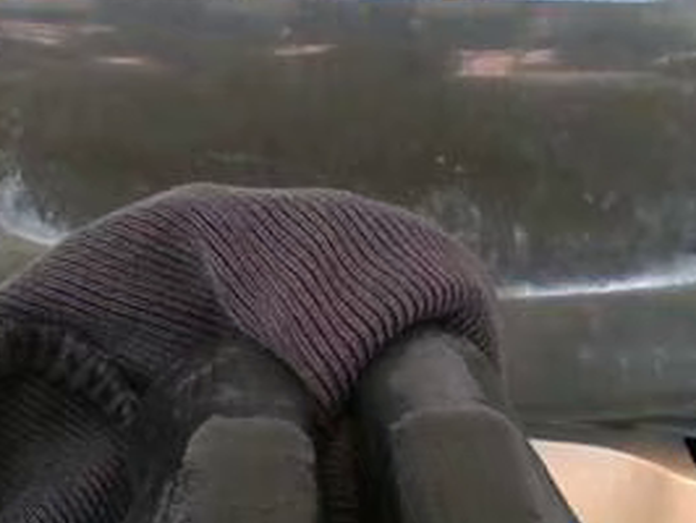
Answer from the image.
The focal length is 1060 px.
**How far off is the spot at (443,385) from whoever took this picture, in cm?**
8.2 cm

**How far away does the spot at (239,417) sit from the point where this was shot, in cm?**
8.1 cm

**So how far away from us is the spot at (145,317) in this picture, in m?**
0.093 m

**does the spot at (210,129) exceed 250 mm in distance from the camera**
yes

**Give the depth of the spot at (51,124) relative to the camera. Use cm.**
39.9 cm

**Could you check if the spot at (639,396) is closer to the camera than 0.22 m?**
no

